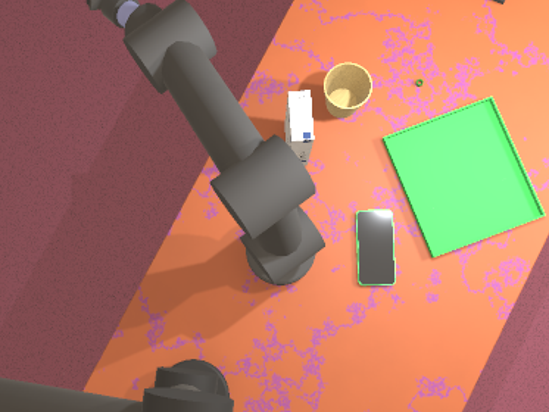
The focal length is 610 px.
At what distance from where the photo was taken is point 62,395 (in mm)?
722

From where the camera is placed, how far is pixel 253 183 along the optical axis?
31.60 inches

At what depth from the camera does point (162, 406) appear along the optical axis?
0.622 metres

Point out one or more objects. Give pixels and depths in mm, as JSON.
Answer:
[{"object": "cup", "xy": [346, 89], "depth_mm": 1242}, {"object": "tray", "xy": [462, 177], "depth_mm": 1212}, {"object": "phone", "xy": [376, 247], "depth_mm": 1176}, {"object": "box", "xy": [299, 124], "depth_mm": 1055}]

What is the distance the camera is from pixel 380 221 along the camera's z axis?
118.6 cm

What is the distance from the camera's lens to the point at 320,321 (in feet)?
3.783

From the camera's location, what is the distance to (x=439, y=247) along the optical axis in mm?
1183

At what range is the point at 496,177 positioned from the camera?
121.3 centimetres

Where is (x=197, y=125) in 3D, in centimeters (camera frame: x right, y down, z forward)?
(-11.2, -11.4, 88.3)

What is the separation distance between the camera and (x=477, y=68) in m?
1.260
